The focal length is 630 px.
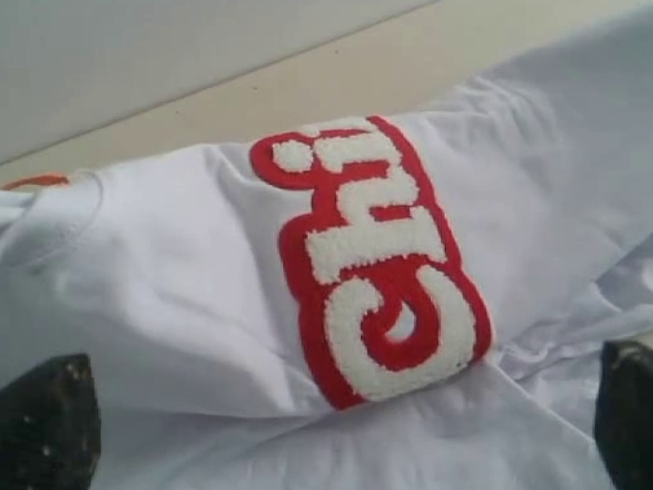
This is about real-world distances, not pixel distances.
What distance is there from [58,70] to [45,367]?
21.9cm

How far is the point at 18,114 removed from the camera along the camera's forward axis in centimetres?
30.0

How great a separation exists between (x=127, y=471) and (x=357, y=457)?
0.327 feet

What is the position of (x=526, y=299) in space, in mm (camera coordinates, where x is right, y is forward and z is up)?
(108, 343, -29)

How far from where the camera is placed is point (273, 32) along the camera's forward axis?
365 mm

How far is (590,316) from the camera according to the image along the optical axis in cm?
35.0

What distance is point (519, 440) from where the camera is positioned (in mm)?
311

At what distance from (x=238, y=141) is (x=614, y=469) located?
0.960 feet

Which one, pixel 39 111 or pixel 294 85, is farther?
pixel 294 85

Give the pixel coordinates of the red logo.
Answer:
(380,268)

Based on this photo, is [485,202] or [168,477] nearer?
[168,477]

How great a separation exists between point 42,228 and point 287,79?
0.198 m

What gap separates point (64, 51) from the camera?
28.3 centimetres

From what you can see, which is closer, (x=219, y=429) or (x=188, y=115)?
(x=219, y=429)

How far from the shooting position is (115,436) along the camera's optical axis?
0.278 meters

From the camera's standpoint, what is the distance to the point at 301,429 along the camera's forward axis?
29.5cm

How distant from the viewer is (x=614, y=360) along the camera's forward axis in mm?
112

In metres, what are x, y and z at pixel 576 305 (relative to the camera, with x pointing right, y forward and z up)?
(0.138, 0.352, -0.033)
